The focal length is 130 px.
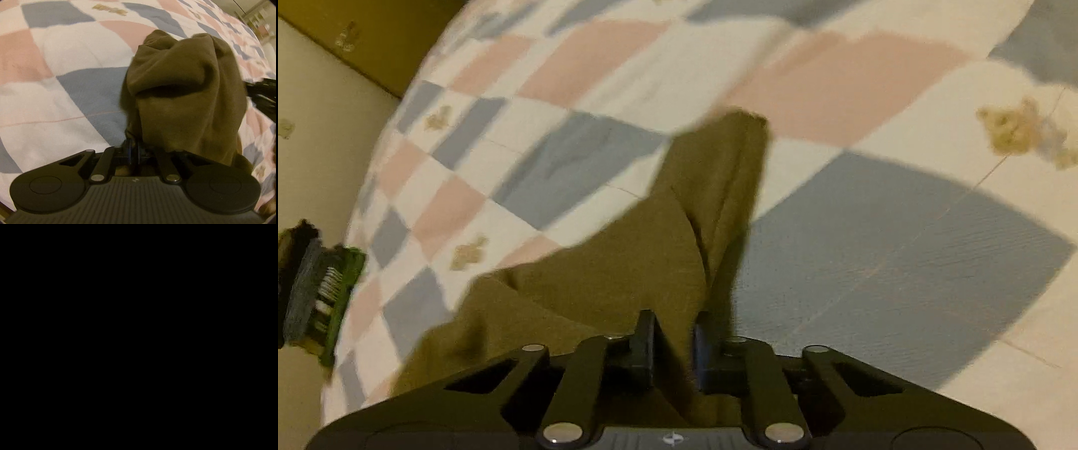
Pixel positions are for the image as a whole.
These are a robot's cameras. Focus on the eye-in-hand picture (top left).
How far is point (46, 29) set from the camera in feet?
0.517

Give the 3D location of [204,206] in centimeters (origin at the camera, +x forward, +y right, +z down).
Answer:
(3.7, 2.9, 4.0)

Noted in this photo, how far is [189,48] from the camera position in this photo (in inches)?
4.40

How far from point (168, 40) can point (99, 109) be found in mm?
137

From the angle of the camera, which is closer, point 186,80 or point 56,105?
point 186,80

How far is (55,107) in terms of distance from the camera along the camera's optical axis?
14.1 cm

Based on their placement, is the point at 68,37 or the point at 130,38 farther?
the point at 130,38

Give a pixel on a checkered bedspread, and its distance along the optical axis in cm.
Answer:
(60, 69), 15.3 cm

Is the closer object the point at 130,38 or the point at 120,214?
the point at 120,214

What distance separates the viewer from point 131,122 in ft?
0.533

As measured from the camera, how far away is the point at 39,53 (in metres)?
0.145

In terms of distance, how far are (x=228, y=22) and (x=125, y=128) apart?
101.8 cm

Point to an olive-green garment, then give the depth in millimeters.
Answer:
[182, 89], 123 millimeters

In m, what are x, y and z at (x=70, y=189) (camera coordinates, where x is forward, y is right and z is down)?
(0.048, -0.032, 0.038)

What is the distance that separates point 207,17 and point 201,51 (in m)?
0.555

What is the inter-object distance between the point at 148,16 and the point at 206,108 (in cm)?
28.4

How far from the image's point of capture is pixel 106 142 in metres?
0.152

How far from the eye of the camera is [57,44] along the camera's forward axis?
15.9 cm

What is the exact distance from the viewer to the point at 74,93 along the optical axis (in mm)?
152
